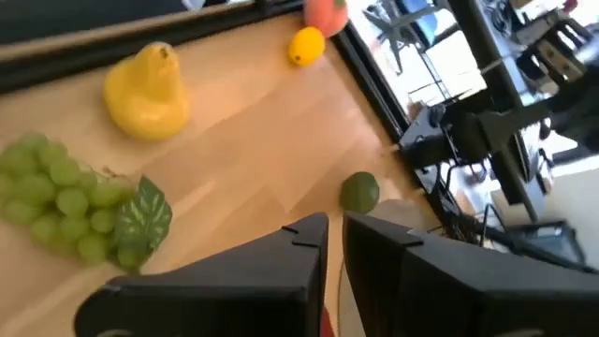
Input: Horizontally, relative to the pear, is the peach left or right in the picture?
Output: right
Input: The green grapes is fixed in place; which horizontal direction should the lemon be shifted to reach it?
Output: left
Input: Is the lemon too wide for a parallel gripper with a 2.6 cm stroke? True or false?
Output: True.
